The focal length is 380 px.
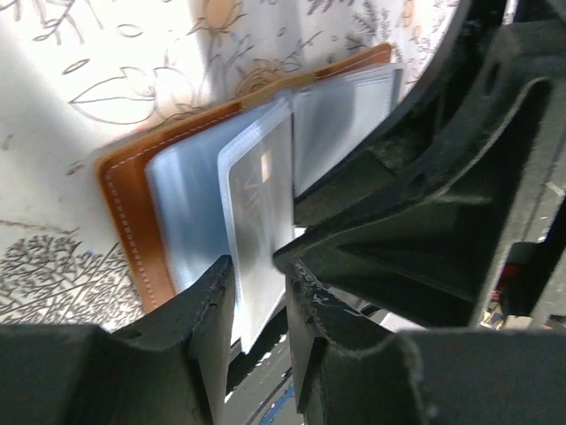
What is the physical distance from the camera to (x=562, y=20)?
0.083m

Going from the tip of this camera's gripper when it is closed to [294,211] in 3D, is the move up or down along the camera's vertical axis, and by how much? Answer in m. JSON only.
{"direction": "up", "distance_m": 0.021}

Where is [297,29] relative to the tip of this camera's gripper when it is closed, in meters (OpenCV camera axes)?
(0.015, -0.095, 0.007)

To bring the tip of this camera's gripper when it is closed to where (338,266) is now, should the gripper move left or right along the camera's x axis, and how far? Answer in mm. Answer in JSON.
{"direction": "right", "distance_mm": 31}

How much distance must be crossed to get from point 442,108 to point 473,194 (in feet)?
0.165

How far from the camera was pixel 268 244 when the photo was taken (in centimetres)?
16.4

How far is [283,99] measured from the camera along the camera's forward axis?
158mm

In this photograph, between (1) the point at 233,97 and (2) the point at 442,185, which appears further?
(1) the point at 233,97

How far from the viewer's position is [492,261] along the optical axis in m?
0.111

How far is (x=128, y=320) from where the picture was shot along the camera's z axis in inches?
5.58

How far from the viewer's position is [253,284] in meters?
0.163

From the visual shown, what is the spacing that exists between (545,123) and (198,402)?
89 millimetres

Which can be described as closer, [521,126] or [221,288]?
[521,126]

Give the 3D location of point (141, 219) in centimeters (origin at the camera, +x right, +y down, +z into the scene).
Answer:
(-5.0, 0.2, 13.0)

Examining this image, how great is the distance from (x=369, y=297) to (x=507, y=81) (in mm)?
97

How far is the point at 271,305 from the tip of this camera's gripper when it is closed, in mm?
44

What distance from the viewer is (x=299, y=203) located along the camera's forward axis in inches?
7.08

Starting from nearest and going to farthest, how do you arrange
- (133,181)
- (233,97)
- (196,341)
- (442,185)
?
1. (196,341)
2. (442,185)
3. (133,181)
4. (233,97)

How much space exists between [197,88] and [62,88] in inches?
1.74

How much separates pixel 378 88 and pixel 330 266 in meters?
0.089

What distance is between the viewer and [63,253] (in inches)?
4.47

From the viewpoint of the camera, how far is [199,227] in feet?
0.486

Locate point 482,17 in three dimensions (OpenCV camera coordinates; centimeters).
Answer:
(6.2, -6.1, 12.2)

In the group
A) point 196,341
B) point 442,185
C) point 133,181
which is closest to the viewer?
point 196,341

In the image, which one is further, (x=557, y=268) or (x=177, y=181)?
(x=177, y=181)

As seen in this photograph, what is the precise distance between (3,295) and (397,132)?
14.3cm

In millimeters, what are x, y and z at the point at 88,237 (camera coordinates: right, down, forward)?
(-62, 8, 118)
